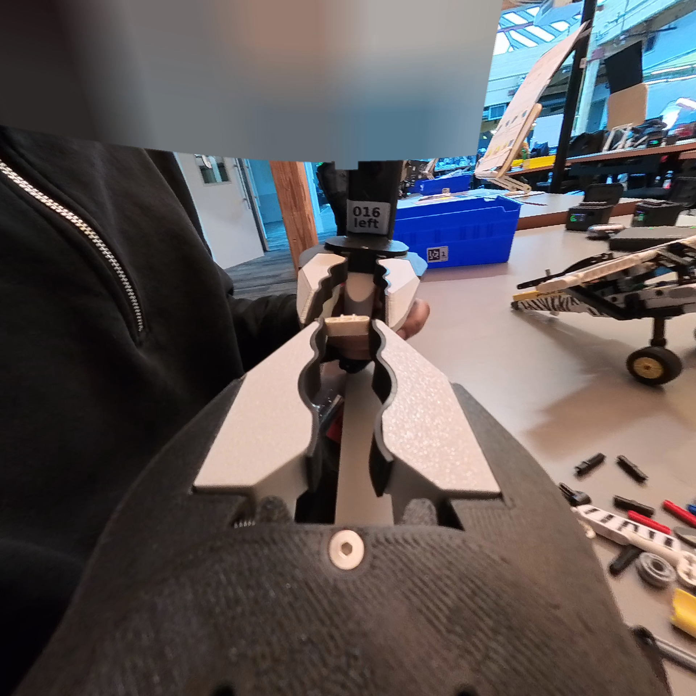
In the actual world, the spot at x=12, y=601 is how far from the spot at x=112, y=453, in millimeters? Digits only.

65

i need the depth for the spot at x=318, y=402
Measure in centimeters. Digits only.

29.0

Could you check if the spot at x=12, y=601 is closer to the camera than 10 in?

Yes.

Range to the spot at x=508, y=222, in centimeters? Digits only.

52.7

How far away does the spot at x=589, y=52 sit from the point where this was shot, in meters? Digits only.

4.701

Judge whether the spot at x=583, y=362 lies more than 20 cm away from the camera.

Yes.

